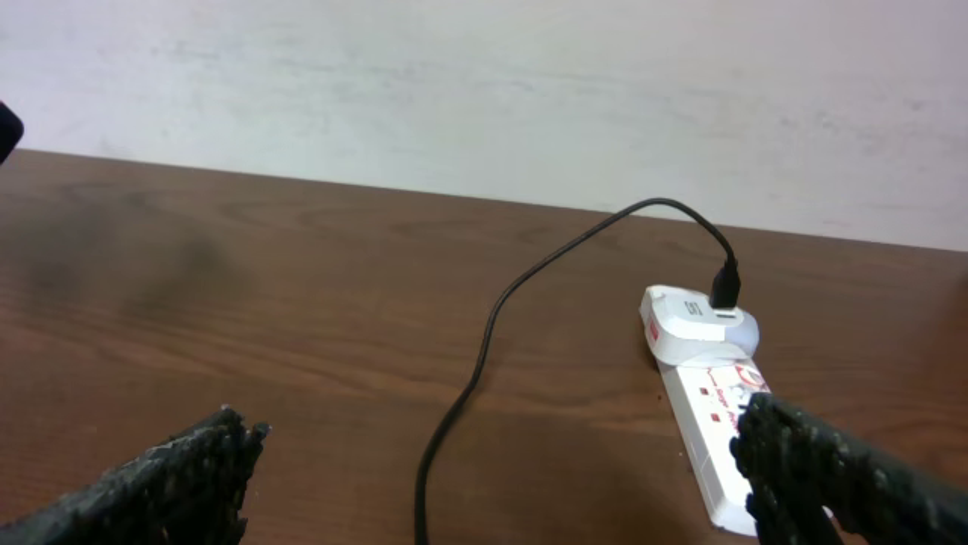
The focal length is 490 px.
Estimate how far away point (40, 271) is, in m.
0.420
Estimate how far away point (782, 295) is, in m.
0.475
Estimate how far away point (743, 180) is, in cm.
58.1
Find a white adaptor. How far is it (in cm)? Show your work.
Pixel: (704, 339)
Edges: (676, 420), (768, 387)
Span in the image = sqrt((768 - 676)^2 + (420 - 387)^2) = 98 px
Real span: about 6.7 cm
Distance from the camera = focal length * real span / span in the image = 490 * 6.7 / 98 = 33.5 cm
